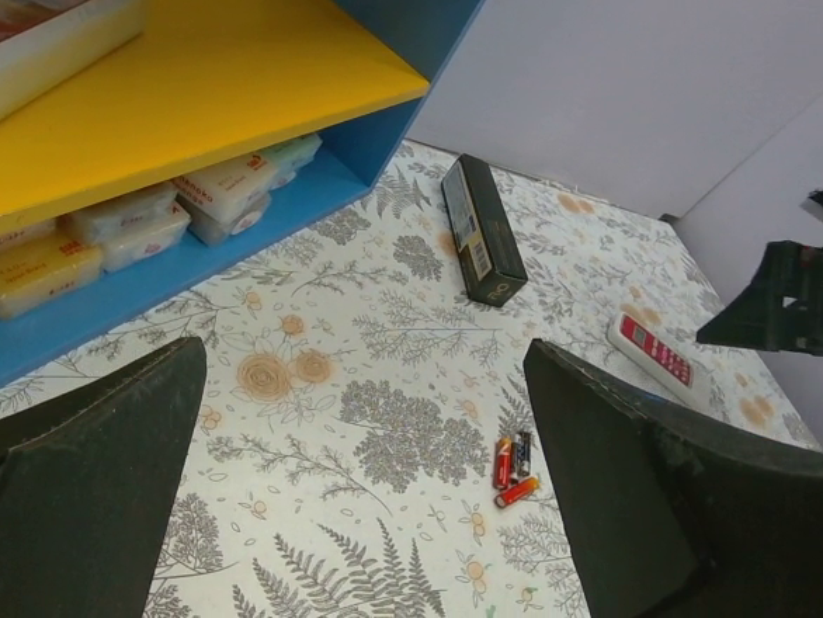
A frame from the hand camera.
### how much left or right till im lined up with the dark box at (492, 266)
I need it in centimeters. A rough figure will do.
Right: 12 cm

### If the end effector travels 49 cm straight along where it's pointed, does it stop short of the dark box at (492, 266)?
Nope

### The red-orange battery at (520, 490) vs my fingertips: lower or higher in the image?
Lower

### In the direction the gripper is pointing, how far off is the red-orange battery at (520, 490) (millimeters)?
69 mm

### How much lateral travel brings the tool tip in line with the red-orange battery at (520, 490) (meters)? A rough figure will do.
Right: 0.12 m

